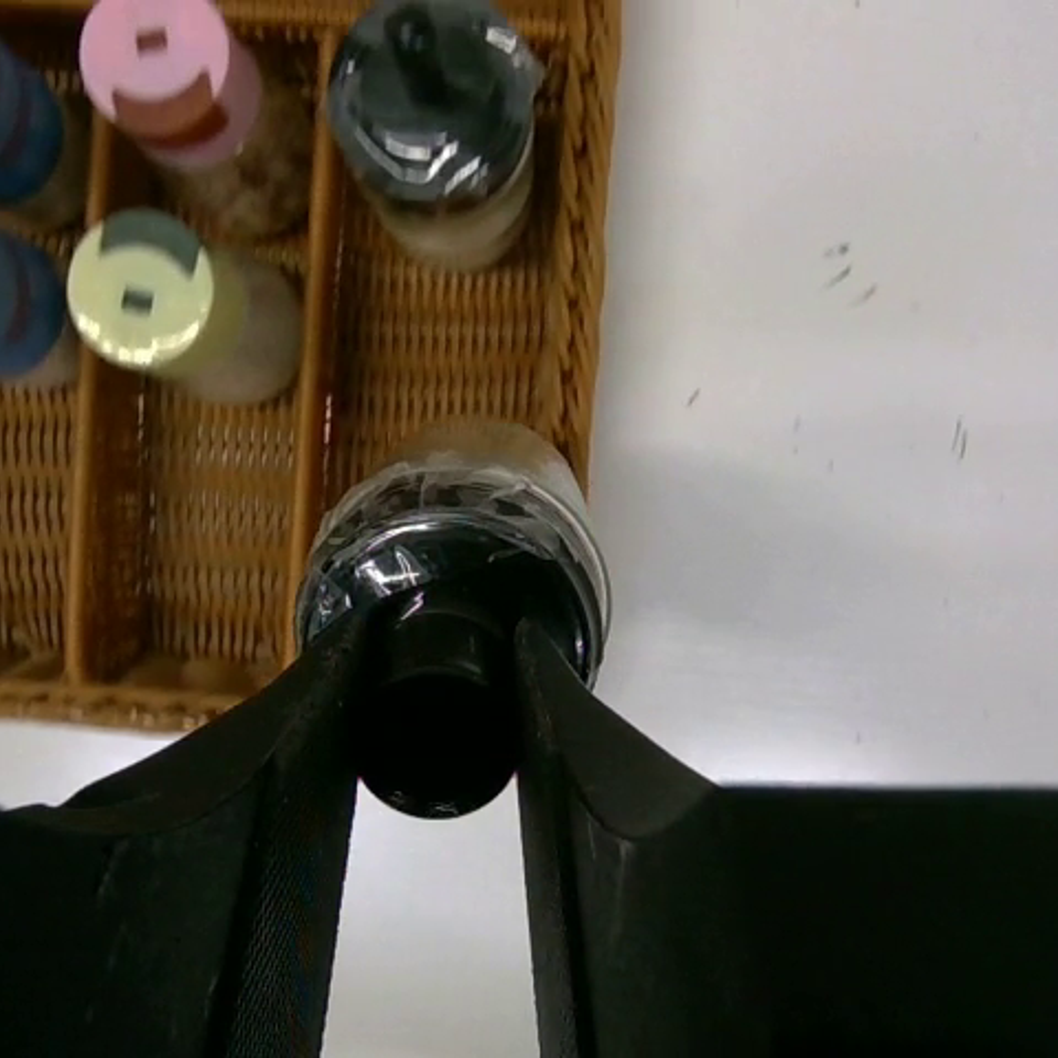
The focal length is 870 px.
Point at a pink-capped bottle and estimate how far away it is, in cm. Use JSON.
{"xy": [173, 78], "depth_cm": 26.0}
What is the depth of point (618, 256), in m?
0.373
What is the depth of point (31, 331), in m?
0.315
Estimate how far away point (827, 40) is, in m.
0.364
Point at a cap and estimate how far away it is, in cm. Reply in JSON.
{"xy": [433, 89], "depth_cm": 24.5}
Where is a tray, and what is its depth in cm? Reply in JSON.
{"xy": [84, 552], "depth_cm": 33.0}
